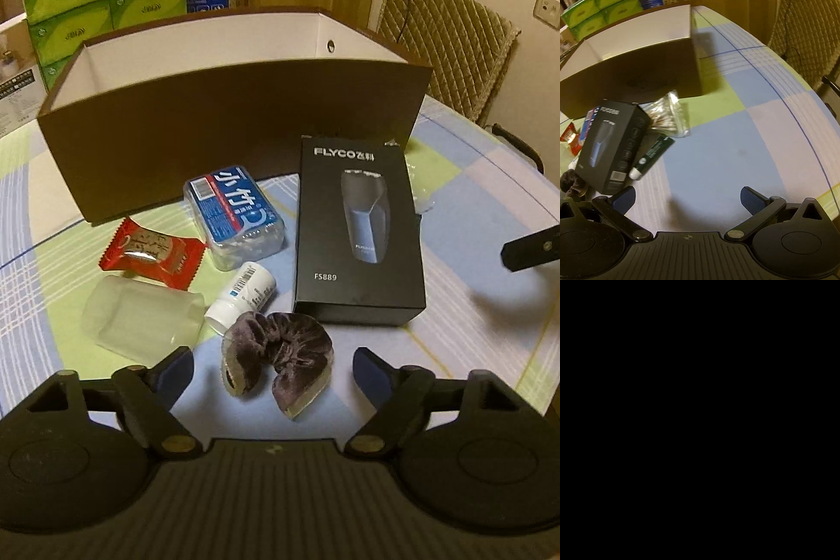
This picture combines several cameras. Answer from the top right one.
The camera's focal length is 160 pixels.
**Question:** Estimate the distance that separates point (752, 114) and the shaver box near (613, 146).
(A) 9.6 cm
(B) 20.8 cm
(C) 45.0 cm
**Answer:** (B)

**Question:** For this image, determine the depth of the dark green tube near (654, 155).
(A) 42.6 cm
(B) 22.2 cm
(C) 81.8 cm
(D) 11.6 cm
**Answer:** (B)

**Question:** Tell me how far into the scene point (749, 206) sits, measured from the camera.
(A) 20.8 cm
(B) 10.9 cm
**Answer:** (B)

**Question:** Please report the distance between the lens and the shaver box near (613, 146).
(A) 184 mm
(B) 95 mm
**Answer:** (A)

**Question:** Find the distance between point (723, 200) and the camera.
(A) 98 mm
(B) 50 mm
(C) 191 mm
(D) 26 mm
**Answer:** (C)

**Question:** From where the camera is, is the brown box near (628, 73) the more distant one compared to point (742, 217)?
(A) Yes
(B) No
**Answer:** (A)

